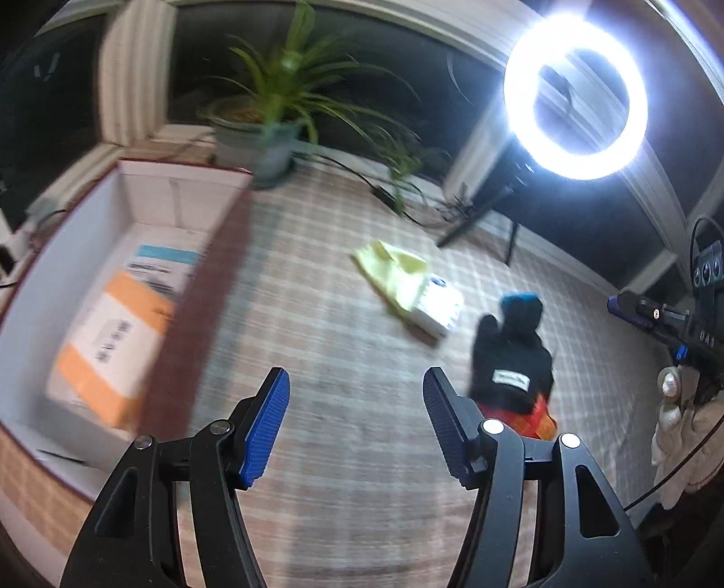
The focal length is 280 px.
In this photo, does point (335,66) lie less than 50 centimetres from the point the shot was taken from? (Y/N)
Y
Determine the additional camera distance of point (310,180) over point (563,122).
around 20.4 centimetres
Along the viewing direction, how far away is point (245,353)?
around 24.9 centimetres
